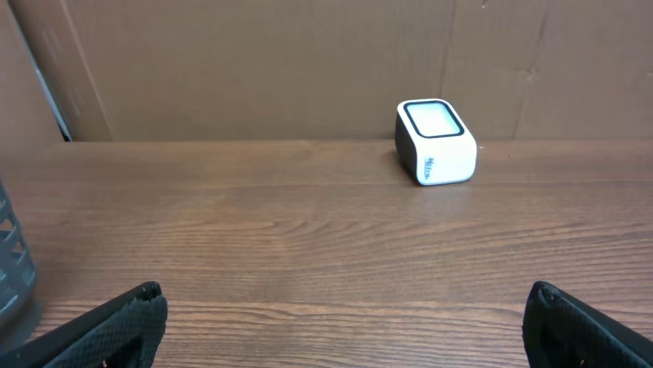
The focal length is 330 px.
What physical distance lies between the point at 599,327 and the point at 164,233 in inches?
15.98

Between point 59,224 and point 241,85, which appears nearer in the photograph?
point 59,224

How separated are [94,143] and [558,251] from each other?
2.513ft

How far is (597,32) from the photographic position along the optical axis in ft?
1.686

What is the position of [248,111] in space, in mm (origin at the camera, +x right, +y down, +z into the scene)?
(-149, -138, 627)

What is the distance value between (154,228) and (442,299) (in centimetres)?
33.2

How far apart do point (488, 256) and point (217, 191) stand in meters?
0.353

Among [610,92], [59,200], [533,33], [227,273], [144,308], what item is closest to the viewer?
[144,308]

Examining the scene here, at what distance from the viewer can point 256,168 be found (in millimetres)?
530

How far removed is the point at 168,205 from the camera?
441 mm

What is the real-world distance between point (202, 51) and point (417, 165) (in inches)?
16.47

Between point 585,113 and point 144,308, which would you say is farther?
point 585,113

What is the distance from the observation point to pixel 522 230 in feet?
1.250

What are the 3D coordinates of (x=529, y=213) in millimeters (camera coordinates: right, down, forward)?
(252, 35, 410)

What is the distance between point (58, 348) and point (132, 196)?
18.04 inches

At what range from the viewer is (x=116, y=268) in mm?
340

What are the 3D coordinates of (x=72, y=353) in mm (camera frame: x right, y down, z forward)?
(-48, 32, 62)

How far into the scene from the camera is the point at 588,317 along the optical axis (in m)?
0.071

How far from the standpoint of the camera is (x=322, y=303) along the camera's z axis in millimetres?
299

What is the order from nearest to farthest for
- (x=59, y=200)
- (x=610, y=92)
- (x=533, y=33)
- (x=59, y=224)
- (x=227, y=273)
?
(x=227, y=273)
(x=59, y=224)
(x=59, y=200)
(x=533, y=33)
(x=610, y=92)

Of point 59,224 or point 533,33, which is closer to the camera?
point 59,224

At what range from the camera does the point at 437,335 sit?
0.877 ft

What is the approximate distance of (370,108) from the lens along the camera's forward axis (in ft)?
1.979
